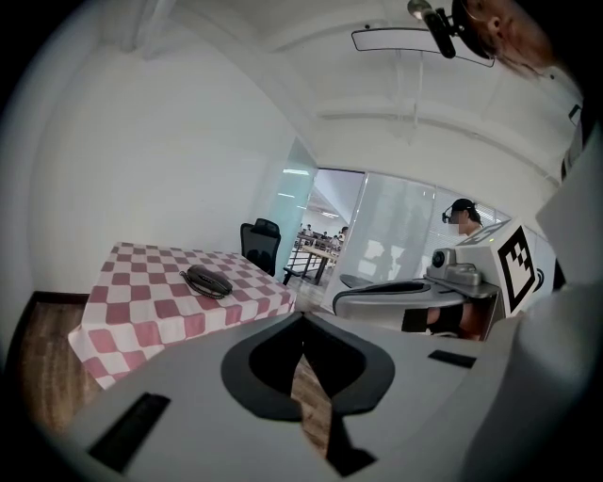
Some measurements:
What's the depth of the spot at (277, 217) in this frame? 211 cm
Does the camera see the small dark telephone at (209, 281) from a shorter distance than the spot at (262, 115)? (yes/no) yes
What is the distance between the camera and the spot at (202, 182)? 112 cm
